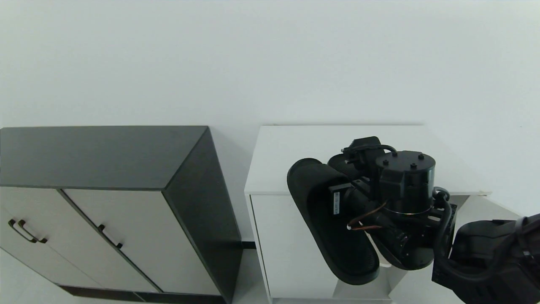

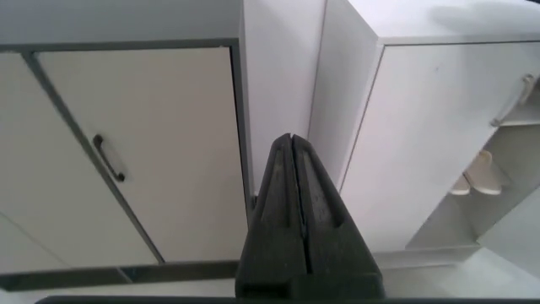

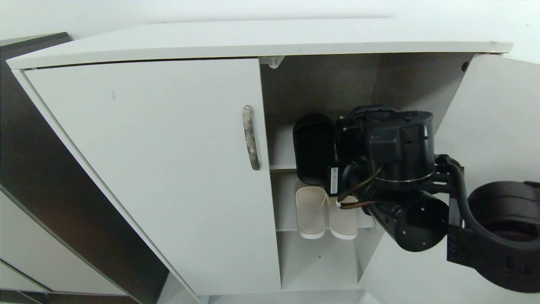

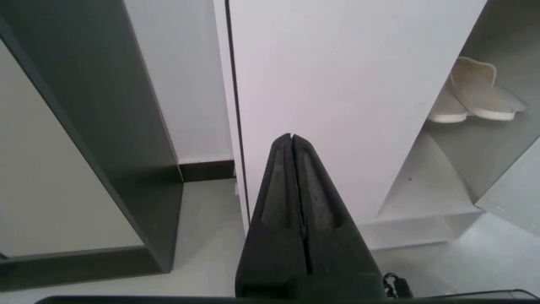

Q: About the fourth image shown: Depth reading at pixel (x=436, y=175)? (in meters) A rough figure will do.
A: Pixel (x=436, y=175) sits about 0.59 m away.
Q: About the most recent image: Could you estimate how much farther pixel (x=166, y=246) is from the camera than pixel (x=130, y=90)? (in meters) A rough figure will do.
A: I'd say 0.12 m.
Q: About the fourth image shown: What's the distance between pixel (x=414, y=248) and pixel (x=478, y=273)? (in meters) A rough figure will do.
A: I'd say 0.13 m.
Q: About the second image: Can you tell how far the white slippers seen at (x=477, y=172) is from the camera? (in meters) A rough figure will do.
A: Around 0.67 m.
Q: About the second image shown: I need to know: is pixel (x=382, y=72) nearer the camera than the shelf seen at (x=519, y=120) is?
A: Yes
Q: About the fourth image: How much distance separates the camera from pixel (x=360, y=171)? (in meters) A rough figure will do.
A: Roughly 0.41 m.
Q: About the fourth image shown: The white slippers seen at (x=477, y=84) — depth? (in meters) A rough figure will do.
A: The white slippers seen at (x=477, y=84) sits about 0.45 m away.
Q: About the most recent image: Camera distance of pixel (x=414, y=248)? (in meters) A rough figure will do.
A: 0.64 m or so.
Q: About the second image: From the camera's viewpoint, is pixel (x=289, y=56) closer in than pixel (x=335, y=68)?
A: No
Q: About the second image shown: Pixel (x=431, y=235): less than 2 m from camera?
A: Yes
